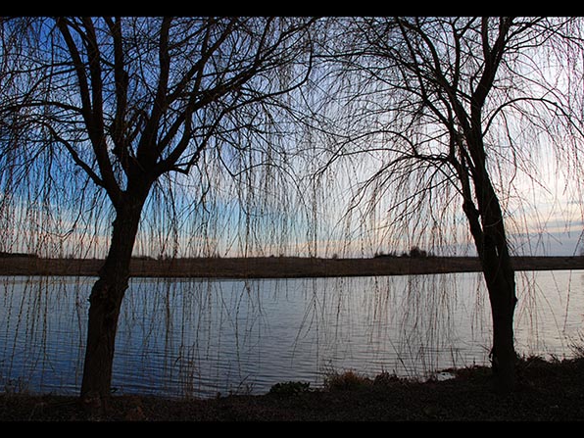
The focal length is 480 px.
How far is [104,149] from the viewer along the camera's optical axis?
2.98 m

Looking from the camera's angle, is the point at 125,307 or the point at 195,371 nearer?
the point at 125,307

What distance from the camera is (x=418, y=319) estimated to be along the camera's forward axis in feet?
11.9

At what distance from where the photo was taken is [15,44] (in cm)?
252

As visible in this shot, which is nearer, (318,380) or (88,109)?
(88,109)

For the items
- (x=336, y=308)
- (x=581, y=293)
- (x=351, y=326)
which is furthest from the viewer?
(x=581, y=293)

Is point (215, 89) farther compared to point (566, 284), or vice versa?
point (566, 284)

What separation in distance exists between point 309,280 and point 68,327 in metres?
1.73

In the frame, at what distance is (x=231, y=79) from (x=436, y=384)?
291 cm

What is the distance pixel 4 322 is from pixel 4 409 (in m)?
0.66

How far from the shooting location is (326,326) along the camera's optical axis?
3877mm

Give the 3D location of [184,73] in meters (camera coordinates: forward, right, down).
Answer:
(2.99, -0.66, -0.90)

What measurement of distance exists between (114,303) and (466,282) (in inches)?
120

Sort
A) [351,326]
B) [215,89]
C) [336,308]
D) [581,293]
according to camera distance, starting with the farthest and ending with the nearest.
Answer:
[581,293] → [351,326] → [336,308] → [215,89]

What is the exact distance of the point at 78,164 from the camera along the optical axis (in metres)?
2.96

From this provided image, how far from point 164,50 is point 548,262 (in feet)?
8.99

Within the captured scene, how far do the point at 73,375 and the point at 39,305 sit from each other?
83.5 inches

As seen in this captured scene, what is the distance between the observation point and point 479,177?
3309mm

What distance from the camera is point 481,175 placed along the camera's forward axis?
325cm

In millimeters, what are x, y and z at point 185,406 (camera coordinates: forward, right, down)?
(3350, -736, 1296)

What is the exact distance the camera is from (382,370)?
461cm

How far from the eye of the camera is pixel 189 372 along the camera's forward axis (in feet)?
11.4

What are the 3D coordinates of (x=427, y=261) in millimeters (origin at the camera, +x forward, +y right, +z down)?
(3428, 961, 299)
